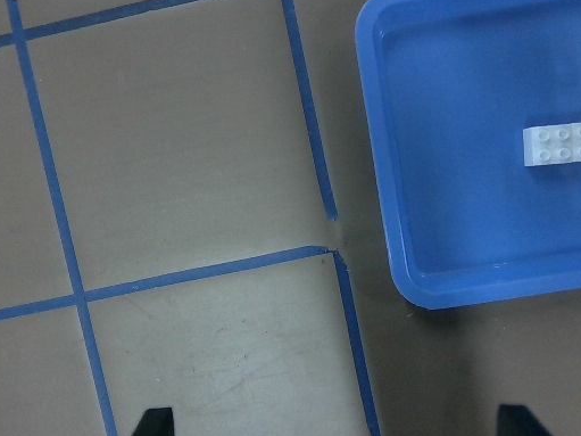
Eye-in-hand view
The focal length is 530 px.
### does the camera sit more than 41 inches from the point at (324,188)
Answer in JSON.
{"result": false}

### Please report the distance between the lens and the point at (495,183). (Unit: inches) Answer in JSON.
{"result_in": 18.0}

### How far from the camera would you say the point at (300,289) is (inches)? Answer in JSON.
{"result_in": 18.6}

### distance camera the point at (544,34)
(Unit: inches) Answer in JSON.
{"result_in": 17.5}

### Kindly provide the distance between the point at (300,289) and the point at (209,8). (Unit: inches) Answer in JSON.
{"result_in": 10.2}

